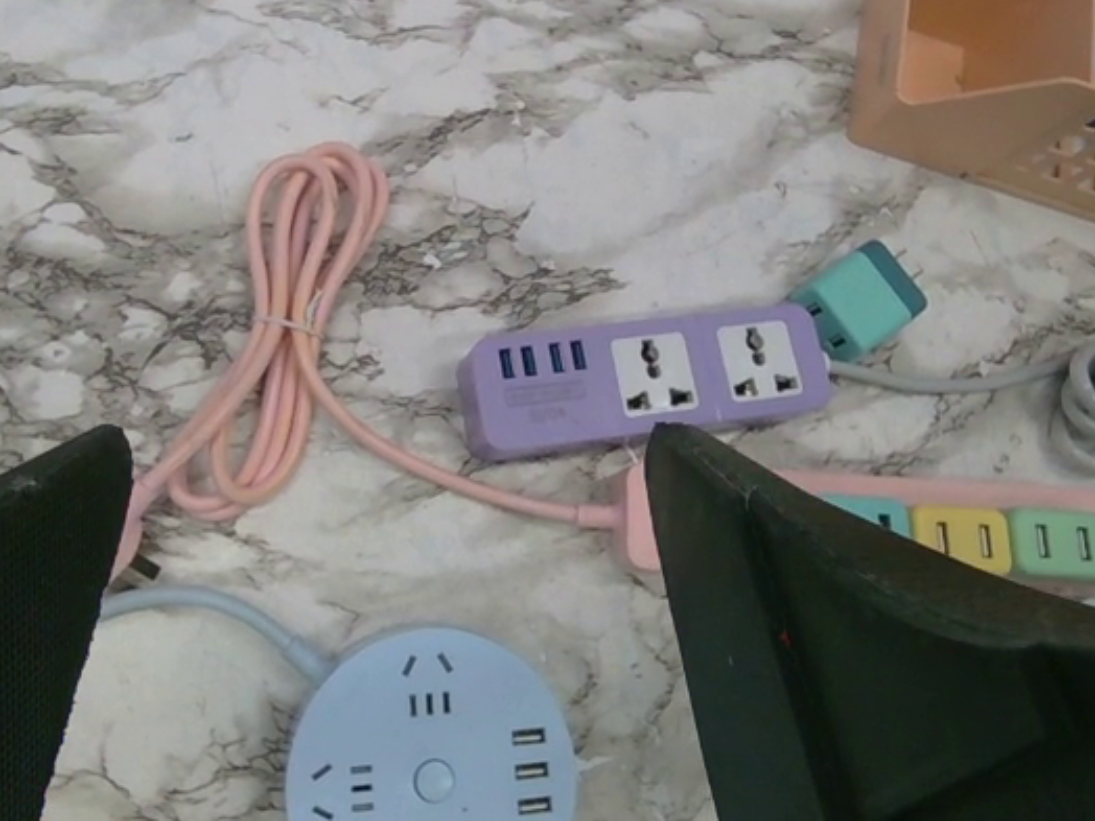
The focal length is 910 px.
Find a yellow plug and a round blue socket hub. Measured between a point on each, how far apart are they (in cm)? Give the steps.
Yellow plug: at (974, 537), depth ≈ 34.0 cm
Round blue socket hub: at (433, 738), depth ≈ 33.3 cm
Gap in the image plane ≈ 21.8 cm
Depth gap = 34.0 - 33.3 = 0.7 cm
Total distance = sqrt(gap in the image plane^2 + depth gap^2) = sqrt(21.8^2 + 0.7^2) = 21.8 cm
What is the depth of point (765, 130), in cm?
46.5
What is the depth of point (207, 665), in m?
0.356
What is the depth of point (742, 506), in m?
0.107
